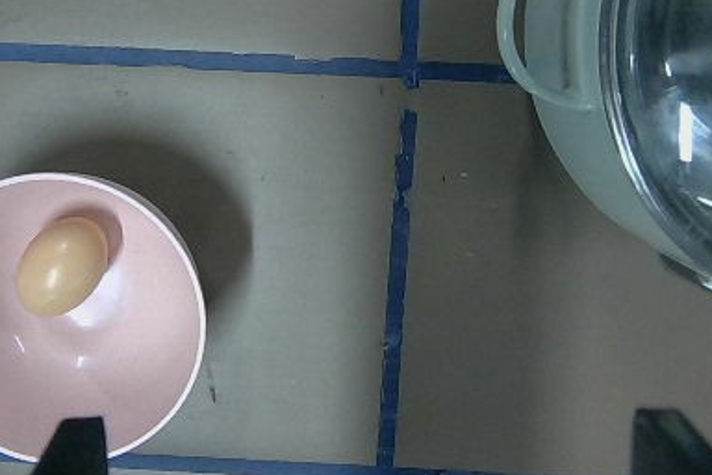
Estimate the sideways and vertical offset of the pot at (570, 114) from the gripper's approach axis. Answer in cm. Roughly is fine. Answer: Go 11 cm right and 4 cm up.
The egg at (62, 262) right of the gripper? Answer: no
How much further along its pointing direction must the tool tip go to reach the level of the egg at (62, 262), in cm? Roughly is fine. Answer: 28 cm more.
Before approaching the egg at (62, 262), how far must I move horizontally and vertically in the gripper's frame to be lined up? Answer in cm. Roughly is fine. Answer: It's 14 cm left and 5 cm down.
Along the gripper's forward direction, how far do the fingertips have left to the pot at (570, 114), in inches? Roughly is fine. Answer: Around 9 in forward.
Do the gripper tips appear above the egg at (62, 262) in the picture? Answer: No.
